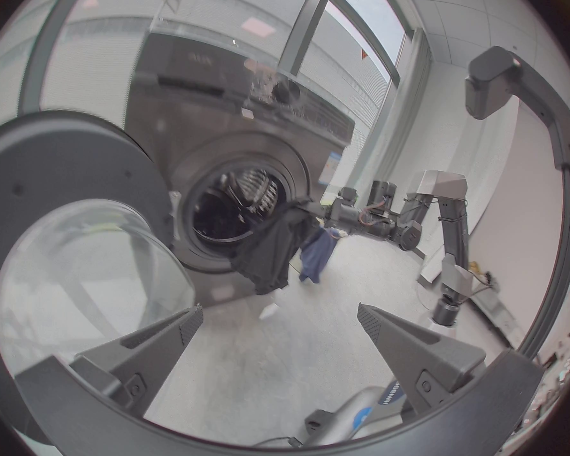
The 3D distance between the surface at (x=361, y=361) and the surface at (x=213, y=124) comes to 1044 mm.
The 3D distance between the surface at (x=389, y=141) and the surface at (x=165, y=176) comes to 2153 mm.
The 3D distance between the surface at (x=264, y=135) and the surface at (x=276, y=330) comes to 731 mm.
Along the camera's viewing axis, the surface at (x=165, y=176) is 269 mm out.
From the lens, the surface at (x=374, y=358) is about 657 mm away.
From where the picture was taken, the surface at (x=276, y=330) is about 659 mm away.
